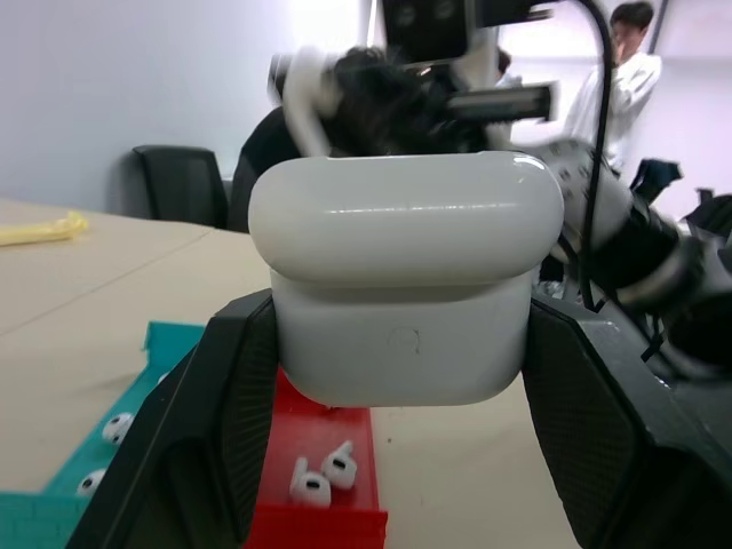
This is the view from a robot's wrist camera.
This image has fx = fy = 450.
Q1. What gripper opening do I need for the smooth case at (402, 292) in inches?
A1. ~1.9 inches

